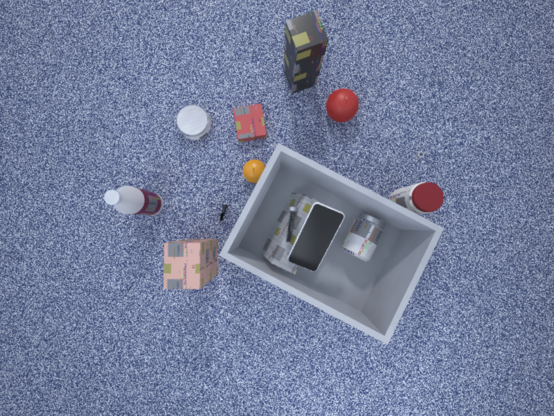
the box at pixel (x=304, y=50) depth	60 centimeters
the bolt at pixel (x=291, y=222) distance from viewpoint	64 centimeters
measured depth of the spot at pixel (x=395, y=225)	75 centimeters
